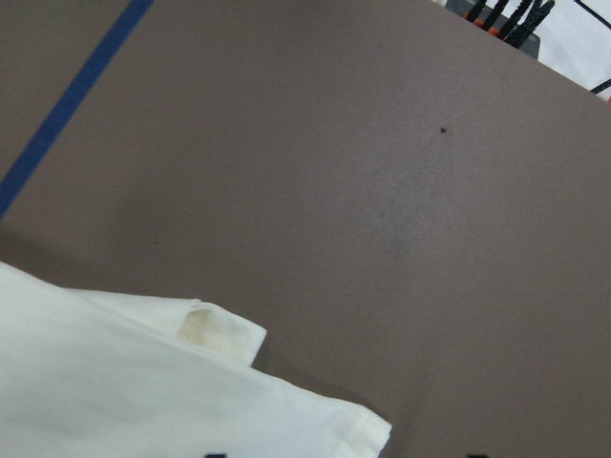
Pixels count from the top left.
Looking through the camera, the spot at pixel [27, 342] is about 19.0 centimeters away.
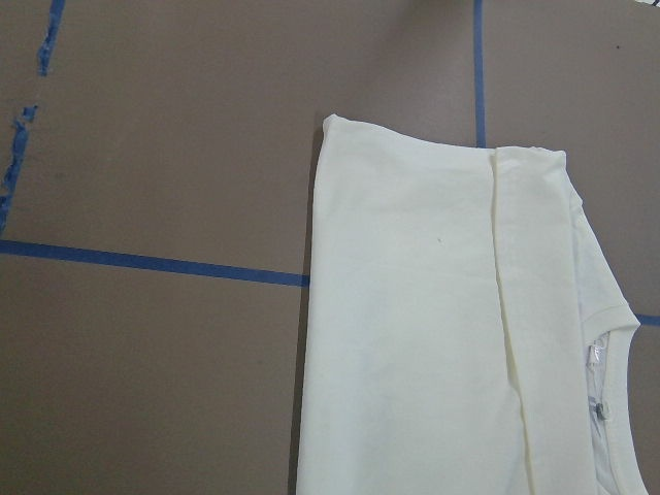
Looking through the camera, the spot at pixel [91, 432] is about 32.8 centimeters away.
